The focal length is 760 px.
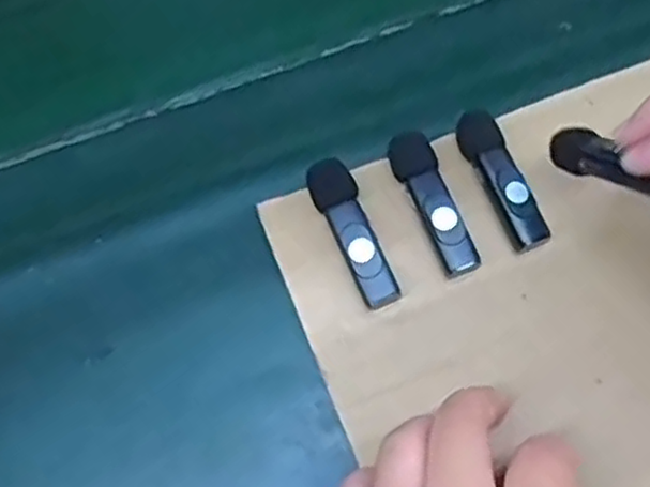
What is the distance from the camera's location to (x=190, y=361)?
0.313 meters

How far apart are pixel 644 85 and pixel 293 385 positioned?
20.9cm

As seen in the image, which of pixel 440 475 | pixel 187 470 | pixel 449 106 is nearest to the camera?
pixel 440 475

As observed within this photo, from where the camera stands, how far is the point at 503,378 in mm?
306

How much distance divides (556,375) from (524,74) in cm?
14.2

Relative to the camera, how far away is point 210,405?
30.7 centimetres

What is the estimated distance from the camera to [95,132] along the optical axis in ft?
1.185

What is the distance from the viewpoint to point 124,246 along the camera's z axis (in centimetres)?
33.0

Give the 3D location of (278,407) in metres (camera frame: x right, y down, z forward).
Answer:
(-0.018, 0.065, 0.305)

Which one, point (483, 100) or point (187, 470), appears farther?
point (483, 100)

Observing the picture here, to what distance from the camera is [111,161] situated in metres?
0.350

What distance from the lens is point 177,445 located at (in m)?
0.302

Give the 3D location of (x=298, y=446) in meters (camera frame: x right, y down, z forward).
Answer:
(-0.010, 0.079, 0.299)

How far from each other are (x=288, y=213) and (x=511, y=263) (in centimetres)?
9.7

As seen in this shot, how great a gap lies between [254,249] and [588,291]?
141mm

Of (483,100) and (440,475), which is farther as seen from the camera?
(483,100)

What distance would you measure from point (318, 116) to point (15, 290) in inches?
5.96

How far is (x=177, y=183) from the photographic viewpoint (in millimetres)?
340

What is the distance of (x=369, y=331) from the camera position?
1.026 ft

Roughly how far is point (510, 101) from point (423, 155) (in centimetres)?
5.8

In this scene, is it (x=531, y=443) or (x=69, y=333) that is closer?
(x=531, y=443)

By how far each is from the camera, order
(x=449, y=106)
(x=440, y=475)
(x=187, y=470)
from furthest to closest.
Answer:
(x=449, y=106), (x=187, y=470), (x=440, y=475)

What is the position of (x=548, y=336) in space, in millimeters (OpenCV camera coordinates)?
(91, 38, 310)
